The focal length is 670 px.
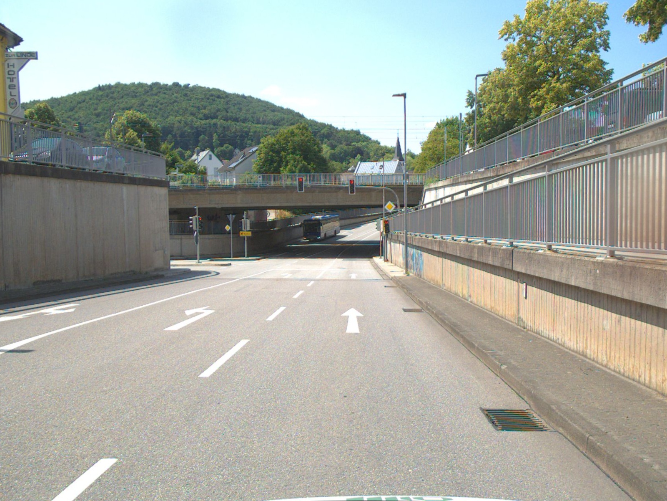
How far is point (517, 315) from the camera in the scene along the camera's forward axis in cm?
1176

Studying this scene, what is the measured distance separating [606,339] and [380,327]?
5.67m

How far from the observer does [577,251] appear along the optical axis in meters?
9.65

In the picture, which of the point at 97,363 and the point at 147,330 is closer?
the point at 97,363

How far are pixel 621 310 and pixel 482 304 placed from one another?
7.84 metres

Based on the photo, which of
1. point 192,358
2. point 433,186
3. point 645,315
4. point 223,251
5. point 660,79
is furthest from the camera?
point 223,251

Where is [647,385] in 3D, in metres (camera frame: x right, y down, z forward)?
(3.06, 1.25, 6.44)

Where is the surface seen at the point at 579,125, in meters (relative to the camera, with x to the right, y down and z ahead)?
(7.09, -3.45, 19.13)

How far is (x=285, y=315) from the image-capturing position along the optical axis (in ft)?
48.6

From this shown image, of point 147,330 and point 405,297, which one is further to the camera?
point 405,297

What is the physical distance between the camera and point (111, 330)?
39.2ft

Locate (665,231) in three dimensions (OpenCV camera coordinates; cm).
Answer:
(316, -17, 626)

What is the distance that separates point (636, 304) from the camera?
675 centimetres

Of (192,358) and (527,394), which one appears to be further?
(192,358)

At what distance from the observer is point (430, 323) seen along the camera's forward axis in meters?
13.2

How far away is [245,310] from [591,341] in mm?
9338

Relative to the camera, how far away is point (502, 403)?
21.3 ft

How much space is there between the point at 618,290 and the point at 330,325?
263 inches

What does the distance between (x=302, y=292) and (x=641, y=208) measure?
15.4 meters

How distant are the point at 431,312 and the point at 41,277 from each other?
1288cm

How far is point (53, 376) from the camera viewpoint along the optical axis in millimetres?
7825

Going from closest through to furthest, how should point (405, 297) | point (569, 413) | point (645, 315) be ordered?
point (569, 413)
point (645, 315)
point (405, 297)

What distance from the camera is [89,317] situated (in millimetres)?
14037
